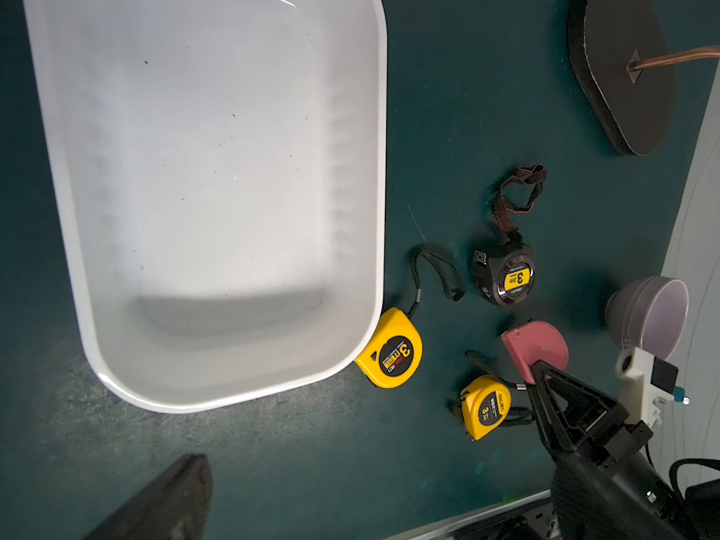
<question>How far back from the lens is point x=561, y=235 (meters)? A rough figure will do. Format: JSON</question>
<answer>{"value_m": 0.41}</answer>
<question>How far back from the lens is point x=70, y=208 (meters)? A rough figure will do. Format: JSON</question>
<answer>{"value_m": 0.17}</answer>
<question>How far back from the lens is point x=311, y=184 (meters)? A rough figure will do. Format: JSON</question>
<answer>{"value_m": 0.27}</answer>
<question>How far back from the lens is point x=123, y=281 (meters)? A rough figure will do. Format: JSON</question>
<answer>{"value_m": 0.23}</answer>
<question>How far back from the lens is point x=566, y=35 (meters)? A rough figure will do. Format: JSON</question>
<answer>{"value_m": 0.36}</answer>
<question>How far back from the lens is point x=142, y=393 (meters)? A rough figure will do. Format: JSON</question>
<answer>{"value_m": 0.20}</answer>
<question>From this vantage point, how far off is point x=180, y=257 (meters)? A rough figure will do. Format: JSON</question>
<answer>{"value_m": 0.25}</answer>
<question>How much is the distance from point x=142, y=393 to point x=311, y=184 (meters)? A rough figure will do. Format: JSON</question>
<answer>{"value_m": 0.16}</answer>
